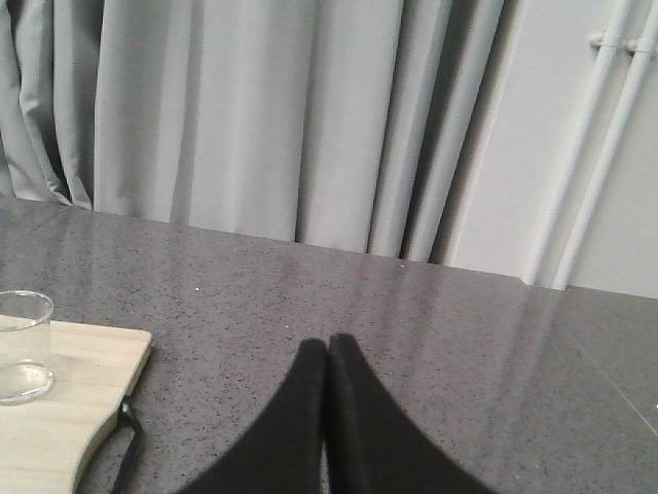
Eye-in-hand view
| the spot at (544,243) depth from viewpoint | 74.1 centimetres. |
| the spot at (473,232) depth (from camera) | 75.5 centimetres. |
| depth to the spot at (189,231) | 71.9 centimetres. |
| dist the spot at (399,201) to the spot at (544,243) | 22.1 centimetres. |
| the spot at (55,342) distance from lens | 40.5 centimetres. |
| depth at the spot at (569,327) | 63.8 centimetres. |
| the spot at (280,92) depth (from camera) | 67.5 centimetres. |
| range to the spot at (399,201) | 73.8 centimetres. |
